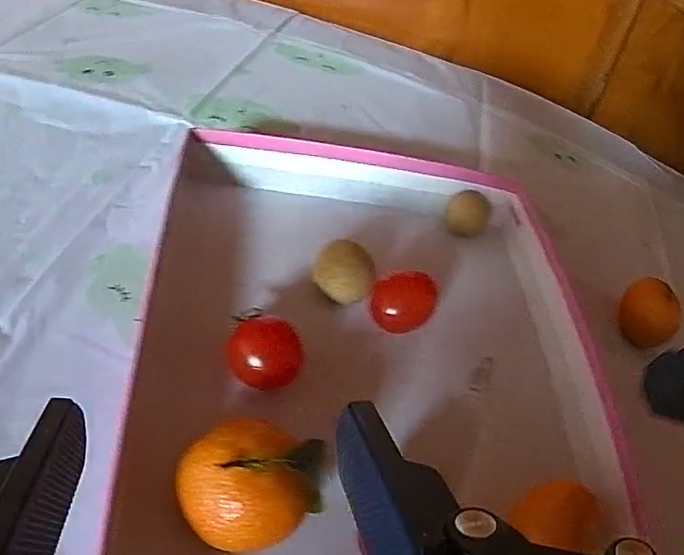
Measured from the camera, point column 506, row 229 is 0.314 m away.
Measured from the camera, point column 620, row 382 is 0.276 m away.
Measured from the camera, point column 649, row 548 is 0.074 m away.
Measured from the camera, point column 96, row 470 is 0.171 m away.
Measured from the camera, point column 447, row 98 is 0.433 m away.
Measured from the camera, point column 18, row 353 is 0.192 m away.
